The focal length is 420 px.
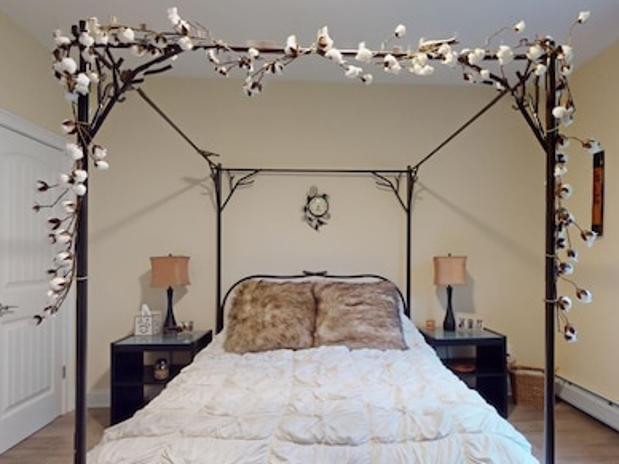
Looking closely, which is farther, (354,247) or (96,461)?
(354,247)

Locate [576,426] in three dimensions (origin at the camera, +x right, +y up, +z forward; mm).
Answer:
(1905, -1385, 2759)

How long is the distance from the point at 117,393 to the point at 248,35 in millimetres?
2645

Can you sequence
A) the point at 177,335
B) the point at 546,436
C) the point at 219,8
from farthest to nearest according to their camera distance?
the point at 177,335, the point at 219,8, the point at 546,436

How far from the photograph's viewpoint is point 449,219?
356 cm

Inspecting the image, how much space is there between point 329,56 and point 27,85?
2.51 m

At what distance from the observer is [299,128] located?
360 centimetres

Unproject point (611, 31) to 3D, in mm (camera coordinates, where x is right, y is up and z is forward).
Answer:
(2054, 1358, 2725)

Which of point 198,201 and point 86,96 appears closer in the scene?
point 86,96

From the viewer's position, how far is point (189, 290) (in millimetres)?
3525

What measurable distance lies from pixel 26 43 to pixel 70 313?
194cm

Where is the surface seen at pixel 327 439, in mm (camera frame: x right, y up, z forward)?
(69, -729, 1426)

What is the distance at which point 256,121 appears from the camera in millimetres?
3606

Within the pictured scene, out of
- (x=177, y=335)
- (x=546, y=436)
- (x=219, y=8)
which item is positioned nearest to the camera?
(x=546, y=436)

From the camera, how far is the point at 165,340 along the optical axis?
3.05 m

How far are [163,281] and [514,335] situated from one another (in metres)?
2.98

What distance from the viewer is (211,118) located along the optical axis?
3614mm

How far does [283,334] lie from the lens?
9.22 feet

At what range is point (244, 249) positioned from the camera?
3544mm

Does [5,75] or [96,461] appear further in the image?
[5,75]

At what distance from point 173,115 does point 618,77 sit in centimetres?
340

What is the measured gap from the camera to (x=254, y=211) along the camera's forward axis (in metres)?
3.57

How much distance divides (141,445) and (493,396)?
2600 mm
